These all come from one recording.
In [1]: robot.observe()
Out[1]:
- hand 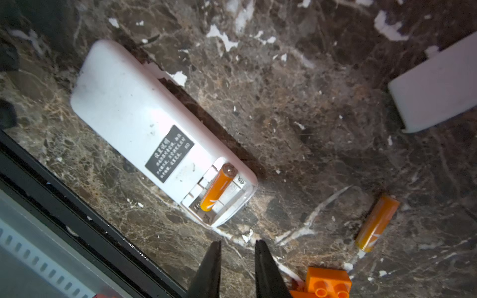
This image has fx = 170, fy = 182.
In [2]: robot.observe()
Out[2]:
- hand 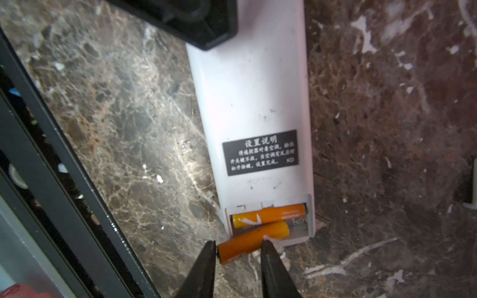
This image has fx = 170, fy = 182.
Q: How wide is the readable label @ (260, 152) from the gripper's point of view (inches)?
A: 0.7
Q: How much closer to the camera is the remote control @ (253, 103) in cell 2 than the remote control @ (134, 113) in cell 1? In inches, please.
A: 1.0
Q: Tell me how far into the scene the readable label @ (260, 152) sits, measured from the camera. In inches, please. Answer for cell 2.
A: 3.3
